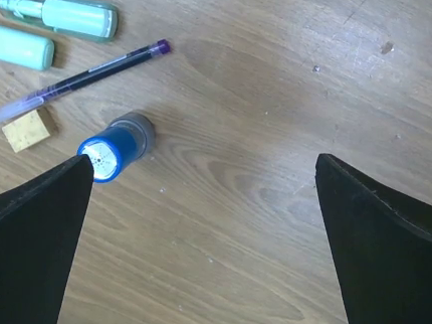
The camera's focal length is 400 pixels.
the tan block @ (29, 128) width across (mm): 22
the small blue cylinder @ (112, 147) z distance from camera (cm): 22
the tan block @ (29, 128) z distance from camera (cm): 28
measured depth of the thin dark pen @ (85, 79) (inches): 11
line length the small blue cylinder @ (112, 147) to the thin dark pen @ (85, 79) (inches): 3
